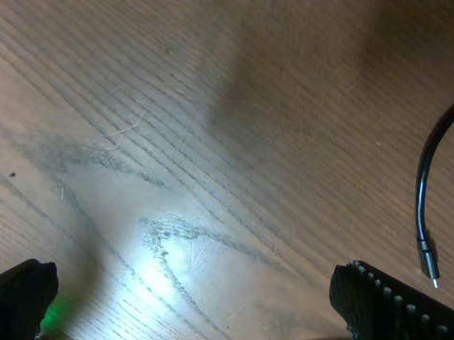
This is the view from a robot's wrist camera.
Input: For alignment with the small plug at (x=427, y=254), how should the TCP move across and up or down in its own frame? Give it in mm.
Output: right: 146 millimetres, down: 59 millimetres
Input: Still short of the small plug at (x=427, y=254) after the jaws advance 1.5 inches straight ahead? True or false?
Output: true
